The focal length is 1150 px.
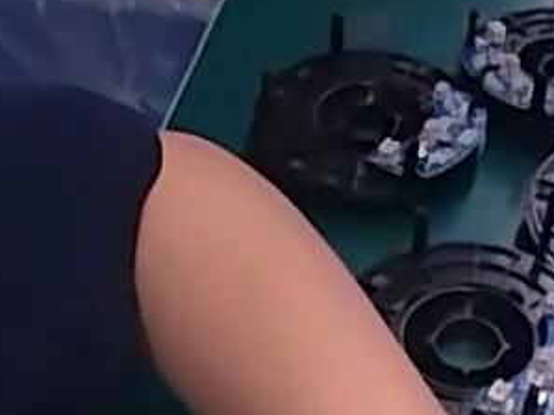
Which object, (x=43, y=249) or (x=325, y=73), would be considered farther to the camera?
(x=325, y=73)

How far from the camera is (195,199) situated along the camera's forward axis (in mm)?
343

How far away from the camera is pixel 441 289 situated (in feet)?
1.488

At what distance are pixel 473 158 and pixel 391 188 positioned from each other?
43 mm

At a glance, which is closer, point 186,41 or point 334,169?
point 334,169

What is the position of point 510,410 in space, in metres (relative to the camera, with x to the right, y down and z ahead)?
(0.081, 0.071, 0.394)

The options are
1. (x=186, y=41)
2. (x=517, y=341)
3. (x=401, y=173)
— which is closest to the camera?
(x=517, y=341)

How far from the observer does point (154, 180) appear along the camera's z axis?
13.32 inches

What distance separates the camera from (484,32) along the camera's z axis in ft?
1.791

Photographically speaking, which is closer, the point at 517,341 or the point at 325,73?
the point at 517,341

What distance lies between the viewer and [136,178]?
0.335 metres

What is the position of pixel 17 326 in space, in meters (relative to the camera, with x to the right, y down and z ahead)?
(-0.065, 0.030, 0.297)

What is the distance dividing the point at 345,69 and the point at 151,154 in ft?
0.744

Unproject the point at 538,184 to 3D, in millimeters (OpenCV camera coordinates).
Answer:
(113, -10, 490)

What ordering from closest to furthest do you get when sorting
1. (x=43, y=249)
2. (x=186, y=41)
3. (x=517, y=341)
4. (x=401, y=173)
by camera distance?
(x=43, y=249) < (x=517, y=341) < (x=401, y=173) < (x=186, y=41)

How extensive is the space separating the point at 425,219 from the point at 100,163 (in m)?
0.167

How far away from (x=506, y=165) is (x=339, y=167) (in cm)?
7.6

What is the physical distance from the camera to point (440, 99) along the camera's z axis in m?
0.522

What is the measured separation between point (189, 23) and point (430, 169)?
422mm

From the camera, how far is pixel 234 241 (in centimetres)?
32.8

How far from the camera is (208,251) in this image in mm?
324

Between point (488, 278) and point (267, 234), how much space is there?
0.147 metres

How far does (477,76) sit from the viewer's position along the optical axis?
534mm
